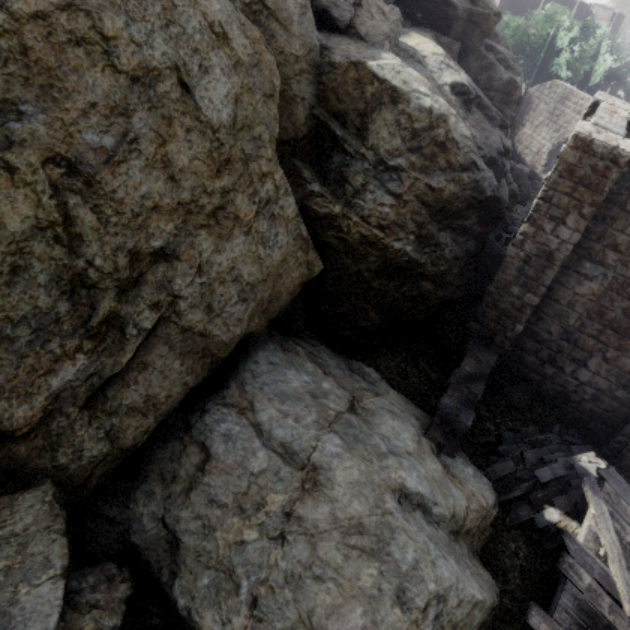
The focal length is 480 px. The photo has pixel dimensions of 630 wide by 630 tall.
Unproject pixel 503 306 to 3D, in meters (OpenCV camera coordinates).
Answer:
(5.13, -0.22, 12.43)

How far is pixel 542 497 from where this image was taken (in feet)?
34.3

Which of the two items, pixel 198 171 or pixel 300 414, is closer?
pixel 198 171

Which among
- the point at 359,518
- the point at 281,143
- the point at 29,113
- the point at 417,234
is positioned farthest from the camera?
the point at 417,234

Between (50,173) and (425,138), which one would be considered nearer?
(50,173)

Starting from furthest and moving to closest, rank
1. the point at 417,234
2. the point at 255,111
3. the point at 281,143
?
the point at 417,234 → the point at 281,143 → the point at 255,111

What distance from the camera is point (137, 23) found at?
738cm

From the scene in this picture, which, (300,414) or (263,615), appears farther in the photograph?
(300,414)

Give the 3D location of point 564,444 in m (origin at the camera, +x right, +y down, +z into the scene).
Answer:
(6.51, 3.38, 11.80)

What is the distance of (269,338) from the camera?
10.8 m

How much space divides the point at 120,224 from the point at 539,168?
33.7m

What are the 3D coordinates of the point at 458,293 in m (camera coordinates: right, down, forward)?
(4.19, -0.63, 13.47)

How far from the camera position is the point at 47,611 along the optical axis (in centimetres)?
663

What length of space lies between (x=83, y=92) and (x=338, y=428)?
6778 millimetres

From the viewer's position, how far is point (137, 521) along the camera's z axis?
832cm

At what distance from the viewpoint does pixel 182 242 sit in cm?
847

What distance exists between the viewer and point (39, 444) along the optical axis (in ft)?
24.0

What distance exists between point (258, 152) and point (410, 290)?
5.85m

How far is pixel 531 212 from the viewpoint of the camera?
10.8 metres

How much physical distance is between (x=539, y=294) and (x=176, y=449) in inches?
358

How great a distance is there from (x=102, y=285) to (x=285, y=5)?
7178 mm

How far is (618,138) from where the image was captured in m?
9.78

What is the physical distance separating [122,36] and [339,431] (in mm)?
7289
